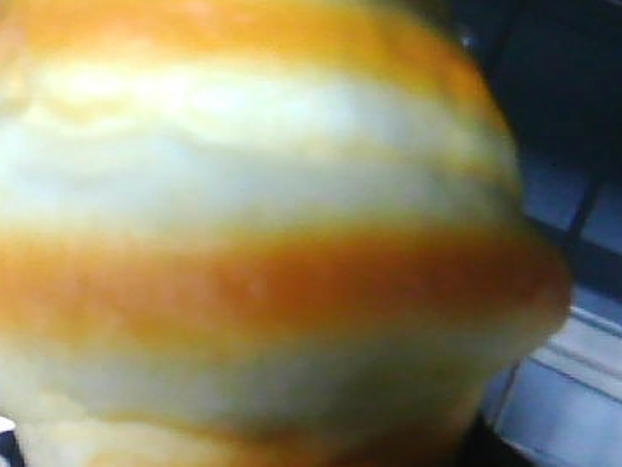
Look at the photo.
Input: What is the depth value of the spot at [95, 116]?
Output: 9 centimetres, roughly.
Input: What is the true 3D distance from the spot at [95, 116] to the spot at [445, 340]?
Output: Just about 4 centimetres.
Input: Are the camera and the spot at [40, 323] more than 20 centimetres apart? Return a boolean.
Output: False
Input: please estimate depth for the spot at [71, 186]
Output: Close to 9 centimetres.
